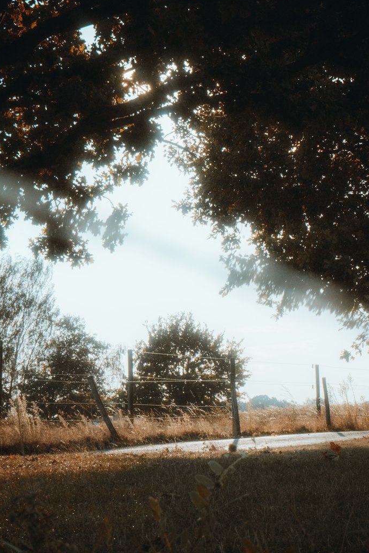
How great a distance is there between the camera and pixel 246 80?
6787 mm

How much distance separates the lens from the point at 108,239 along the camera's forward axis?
35.4 ft

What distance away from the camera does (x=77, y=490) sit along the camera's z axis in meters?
4.12

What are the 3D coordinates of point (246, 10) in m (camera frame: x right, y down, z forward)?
(0.88, -3.78, 6.92)

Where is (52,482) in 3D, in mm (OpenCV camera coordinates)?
(-1202, 1865, 4612)

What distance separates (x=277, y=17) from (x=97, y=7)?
2539mm

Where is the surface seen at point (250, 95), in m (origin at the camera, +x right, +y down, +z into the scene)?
(0.91, -2.50, 6.78)

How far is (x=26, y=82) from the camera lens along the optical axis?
8.11 metres

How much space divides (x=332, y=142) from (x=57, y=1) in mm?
5456

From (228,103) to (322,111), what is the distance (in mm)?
1302

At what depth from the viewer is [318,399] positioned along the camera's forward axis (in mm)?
24524

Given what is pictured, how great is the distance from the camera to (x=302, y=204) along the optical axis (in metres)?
10.4

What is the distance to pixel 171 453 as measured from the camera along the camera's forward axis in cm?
823

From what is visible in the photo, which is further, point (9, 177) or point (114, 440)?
point (114, 440)

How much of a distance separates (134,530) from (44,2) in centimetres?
925

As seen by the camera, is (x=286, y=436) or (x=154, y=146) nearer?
(x=154, y=146)

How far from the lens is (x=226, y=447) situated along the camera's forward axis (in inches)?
390

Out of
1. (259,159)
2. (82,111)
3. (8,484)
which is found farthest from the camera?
(259,159)

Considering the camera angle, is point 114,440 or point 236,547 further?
point 114,440

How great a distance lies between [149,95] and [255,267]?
30.0 feet

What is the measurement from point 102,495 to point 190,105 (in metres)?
5.46

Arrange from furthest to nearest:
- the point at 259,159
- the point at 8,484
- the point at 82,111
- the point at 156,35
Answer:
the point at 259,159
the point at 82,111
the point at 156,35
the point at 8,484

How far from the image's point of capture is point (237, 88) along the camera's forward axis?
682cm
